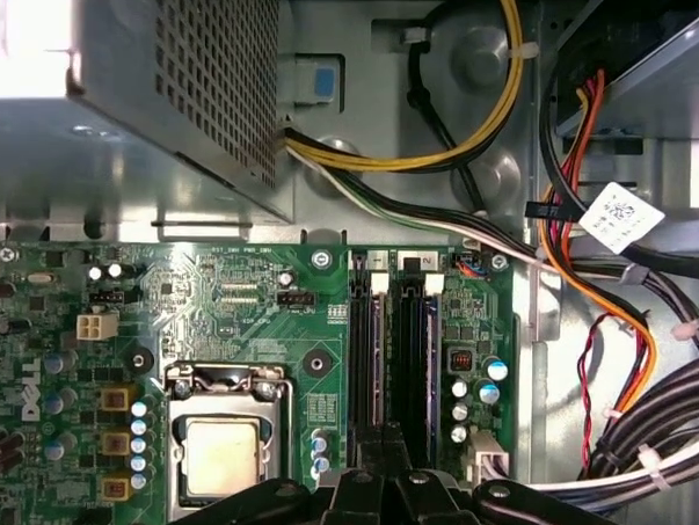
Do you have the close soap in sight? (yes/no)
No.

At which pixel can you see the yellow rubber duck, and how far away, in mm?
The camera can't see the yellow rubber duck from here.

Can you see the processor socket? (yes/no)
Yes.

